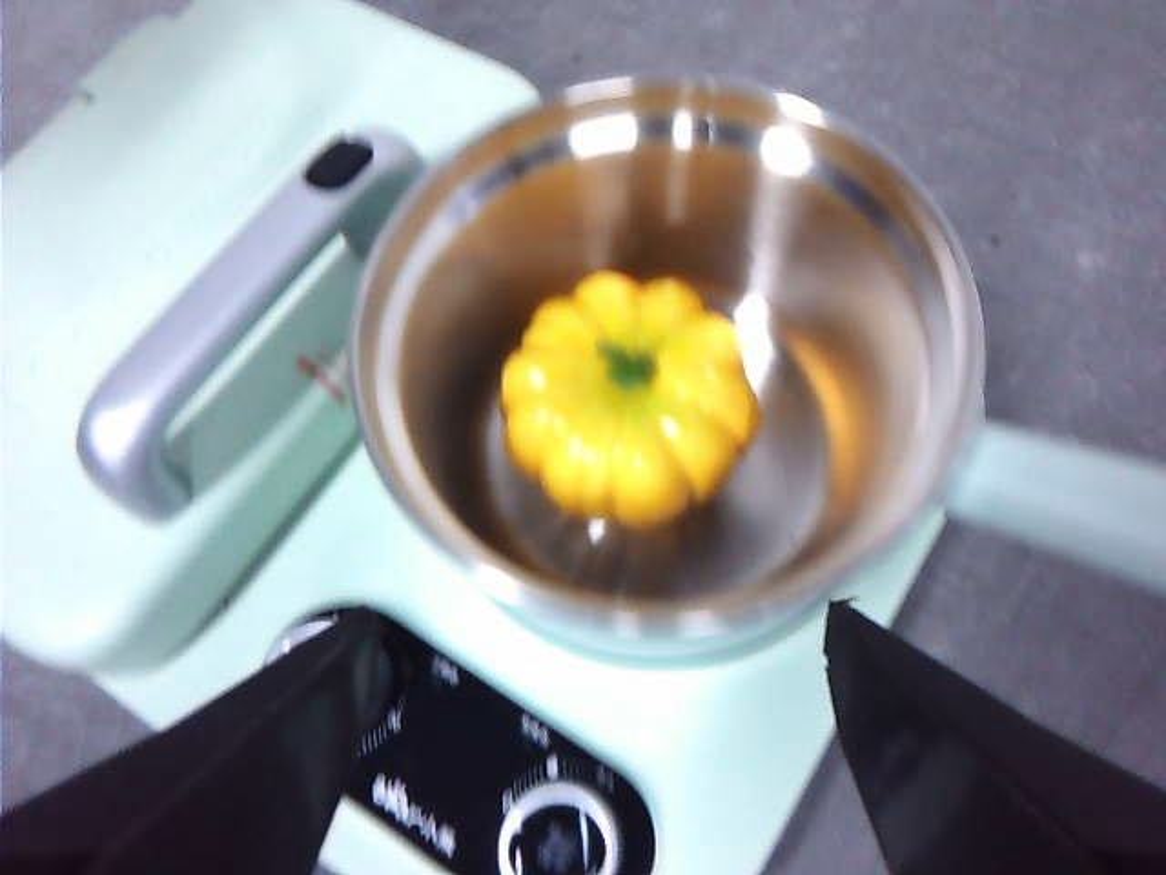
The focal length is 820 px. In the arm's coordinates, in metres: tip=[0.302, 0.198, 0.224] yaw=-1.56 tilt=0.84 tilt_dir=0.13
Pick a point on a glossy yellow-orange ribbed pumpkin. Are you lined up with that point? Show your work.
Glossy yellow-orange ribbed pumpkin: pixel (627, 392)
Where the gripper would land if lowered straight down: (654, 741)
Gap right in the picture ≈ -0.002 m
Gap up in the picture ≈ 0.088 m
Picture right, in the arm's axes = (cos(yaw), sin(yaw)) = (cos(-1.56), sin(-1.56)) = (0.011, -1.000)
Picture up, in the arm's axes = (-sin(yaw), cos(yaw)) = (1.000, 0.011)
Move = gap right × picture right + gap up × picture up = -0.002 × (0.011, -1.000) + 0.088 × (1.000, 0.011) = (0.088, 0.003) m
Goal = tip + move = (0.302, 0.198) + (0.088, 0.003) = (0.390, 0.201) m
Distance to move = √(0.088² + 0.003²) = 0.088 m
Lined up (within 0.02 m)? 0.088 ≥ 0.02, so no
